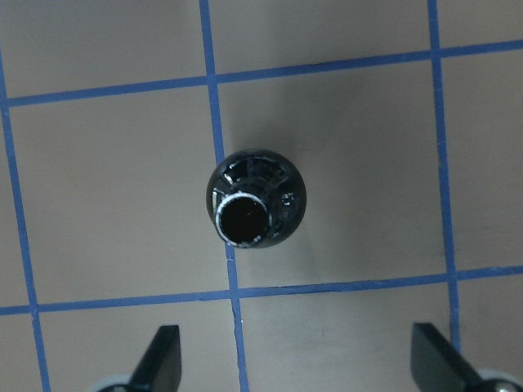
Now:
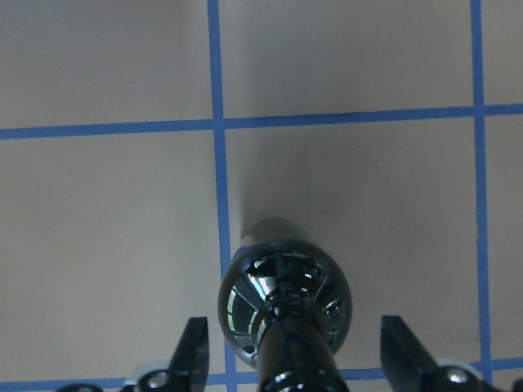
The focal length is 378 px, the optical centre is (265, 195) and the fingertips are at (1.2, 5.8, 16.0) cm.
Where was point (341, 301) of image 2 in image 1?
[296, 195]
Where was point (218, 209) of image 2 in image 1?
[215, 151]
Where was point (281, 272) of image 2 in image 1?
[251, 170]
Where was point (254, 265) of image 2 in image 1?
[229, 167]
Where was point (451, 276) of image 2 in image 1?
[417, 200]
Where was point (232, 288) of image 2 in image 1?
[214, 190]
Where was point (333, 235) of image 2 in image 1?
[314, 169]
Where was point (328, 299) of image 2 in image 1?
[287, 191]
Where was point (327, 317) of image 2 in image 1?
[283, 202]
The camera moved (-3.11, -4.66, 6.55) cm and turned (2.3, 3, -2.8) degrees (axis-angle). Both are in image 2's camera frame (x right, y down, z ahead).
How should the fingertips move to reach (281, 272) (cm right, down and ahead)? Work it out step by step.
In image 1: (251, 170)
Lens distortion: small
Without the rotation = (251, 170) rotated by (-2.3, -3, 2.8) degrees = (232, 184)
Disparity in y = 184 - 272 = -88 px
Pixels from centre = 184 - 195 = -11 px
Depth = (focal length × move down - pixels from centre × move ahead) / disparity = (378 × (-4.66) - (-11) × 6.55) / (-88) = (-1761.48 - (-72.05)) / (-88) = -1689.43 / (-88) = 19.2 cm
Right of the camera = (x - centre x) × depth / focal length = (281 - 265) × 19.2 / 378 = 0.8 cm
Down from the camera = (y - centre y) × depth / focal length = (272 - 195) × 19.2 / 378 = 3.9 cm
Offset = (right, down, depth) - fingertips = (0.8, 3.9, 19.2) - (1.2, 5.8, 16.0) = (-0.4, -1.9, 3.2) cm
Between the fingers? no
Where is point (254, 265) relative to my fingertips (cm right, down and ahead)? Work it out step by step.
In image 1: (229, 167)
Lens distortion: small
Without the rotation = (229, 167) rotated by (-2.3, -3, 2.8) degrees = (210, 180)
Disparity in y = 180 - 265 = -85 px
Pixels from centre = 180 - 195 = -15 px
Depth = (focal length × move down - pixels from centre × move ahead) / disparity = (378 × (-4.66) - (-15) × 6.55) / (-85) = (-1761.48 - (-98.25)) / (-85) = -1663.23 / (-85) = 19.6 cm
Right of the camera = (x - centre x) × depth / focal length = (254 - 265) × 19.6 / 378 = -0.6 cm
Down from the camera = (y - centre y) × depth / focal length = (265 - 195) × 19.6 / 378 = 3.6 cm
Offset = (right, down, depth) - fingertips = (-0.6, 3.6, 19.6) - (1.2, 5.8, 16.0) = (-1.8, -2.2, 3.6) cm
Between the fingers? no
